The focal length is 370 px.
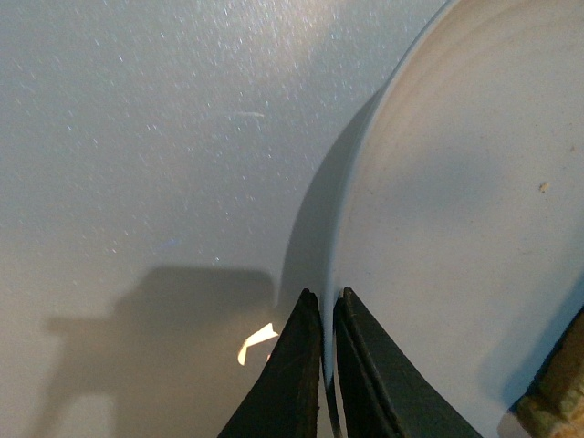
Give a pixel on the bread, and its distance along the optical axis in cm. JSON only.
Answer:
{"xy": [556, 403], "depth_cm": 12.1}

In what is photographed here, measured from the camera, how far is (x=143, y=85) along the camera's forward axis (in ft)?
0.320

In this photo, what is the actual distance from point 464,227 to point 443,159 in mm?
23

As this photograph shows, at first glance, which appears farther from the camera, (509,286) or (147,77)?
(509,286)

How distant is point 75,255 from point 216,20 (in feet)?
0.250

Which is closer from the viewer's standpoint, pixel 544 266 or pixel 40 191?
pixel 40 191

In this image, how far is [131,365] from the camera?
4.36 inches

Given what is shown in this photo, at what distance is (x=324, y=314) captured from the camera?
0.091m

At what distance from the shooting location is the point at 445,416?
0.199 ft

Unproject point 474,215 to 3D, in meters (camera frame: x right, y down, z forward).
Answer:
(0.057, -0.003, 0.114)

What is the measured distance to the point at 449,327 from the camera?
117 millimetres

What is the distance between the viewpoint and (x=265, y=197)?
0.349 ft

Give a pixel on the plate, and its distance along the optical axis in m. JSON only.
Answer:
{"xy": [457, 183], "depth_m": 0.111}

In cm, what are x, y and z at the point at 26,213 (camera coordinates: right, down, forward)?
(-7.2, -0.3, 9.9)

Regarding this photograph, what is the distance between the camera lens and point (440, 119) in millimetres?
106

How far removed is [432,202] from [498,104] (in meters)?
0.036

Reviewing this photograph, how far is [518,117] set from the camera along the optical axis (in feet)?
0.367

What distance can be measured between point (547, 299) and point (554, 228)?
0.083 ft

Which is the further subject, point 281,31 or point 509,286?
point 509,286
